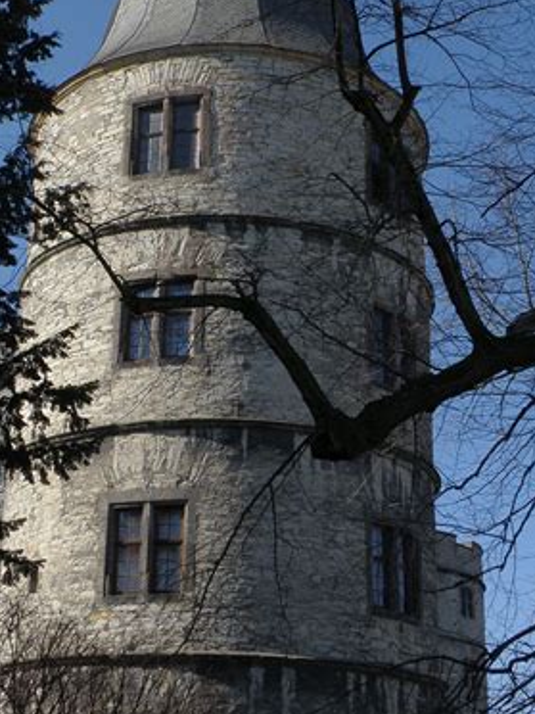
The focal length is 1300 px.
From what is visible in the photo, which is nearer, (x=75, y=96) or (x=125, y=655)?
(x=125, y=655)

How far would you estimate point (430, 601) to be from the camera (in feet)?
65.7

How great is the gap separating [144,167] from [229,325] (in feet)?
10.6

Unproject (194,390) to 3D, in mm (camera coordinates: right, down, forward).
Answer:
(-1035, 475, 18423)

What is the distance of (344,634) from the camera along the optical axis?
17894mm

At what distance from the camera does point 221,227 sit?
19.2 metres

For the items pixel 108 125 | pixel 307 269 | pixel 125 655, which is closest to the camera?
pixel 307 269

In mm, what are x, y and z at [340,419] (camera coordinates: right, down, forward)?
(451, 385, 8074)

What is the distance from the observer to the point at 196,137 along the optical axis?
2013cm

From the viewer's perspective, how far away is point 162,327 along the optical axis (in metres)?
18.9

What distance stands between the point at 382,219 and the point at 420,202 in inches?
15.1

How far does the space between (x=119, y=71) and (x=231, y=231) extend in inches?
147

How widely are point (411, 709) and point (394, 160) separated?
12126 mm

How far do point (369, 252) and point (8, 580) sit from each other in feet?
20.6

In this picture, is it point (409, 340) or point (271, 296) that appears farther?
point (271, 296)

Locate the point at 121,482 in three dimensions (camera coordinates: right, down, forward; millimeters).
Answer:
(-2057, 1771, 18325)

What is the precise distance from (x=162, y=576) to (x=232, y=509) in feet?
4.39

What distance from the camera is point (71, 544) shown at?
1836 centimetres

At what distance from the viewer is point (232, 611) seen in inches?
684

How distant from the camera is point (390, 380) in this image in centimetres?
1940

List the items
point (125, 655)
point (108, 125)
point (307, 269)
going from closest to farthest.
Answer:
1. point (307, 269)
2. point (125, 655)
3. point (108, 125)

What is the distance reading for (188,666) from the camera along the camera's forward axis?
1701 cm

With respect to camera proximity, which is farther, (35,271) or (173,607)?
(35,271)
